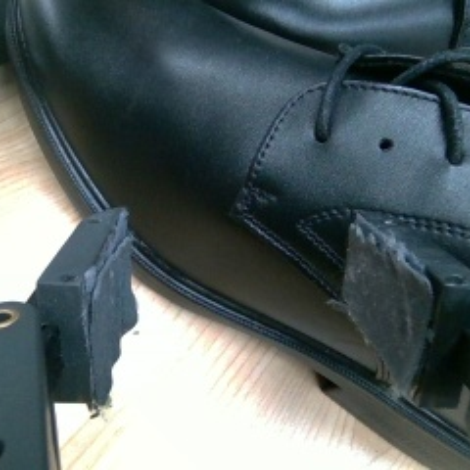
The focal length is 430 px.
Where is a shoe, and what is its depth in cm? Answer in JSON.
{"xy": [277, 151], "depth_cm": 12.6}
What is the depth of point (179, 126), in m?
0.140
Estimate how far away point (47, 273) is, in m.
0.076
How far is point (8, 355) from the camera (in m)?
0.062
